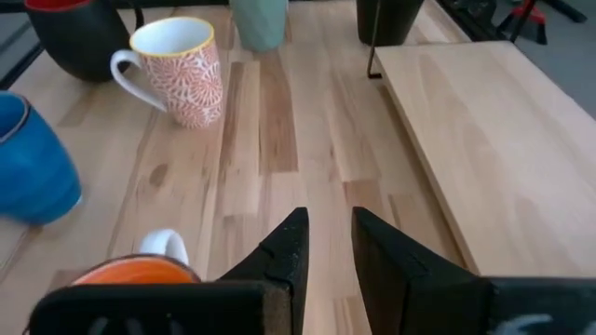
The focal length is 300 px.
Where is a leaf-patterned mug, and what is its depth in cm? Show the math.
Pixel: (179, 60)
Endpoints: (116, 80), (218, 68)
Apparent size = √((218 − 116)² + (80 − 68)²) = 103 px
Physical size ≈ 11.0 cm
Depth = focal length × physical size / apparent size = 300 × 11.0 / 103 = 32.0 cm
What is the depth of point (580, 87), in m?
1.837
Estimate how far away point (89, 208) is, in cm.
30.3
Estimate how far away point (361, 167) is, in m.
0.337
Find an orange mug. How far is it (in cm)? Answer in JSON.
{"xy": [154, 266], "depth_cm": 16.3}
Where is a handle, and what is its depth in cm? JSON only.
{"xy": [123, 55], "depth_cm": 30.8}
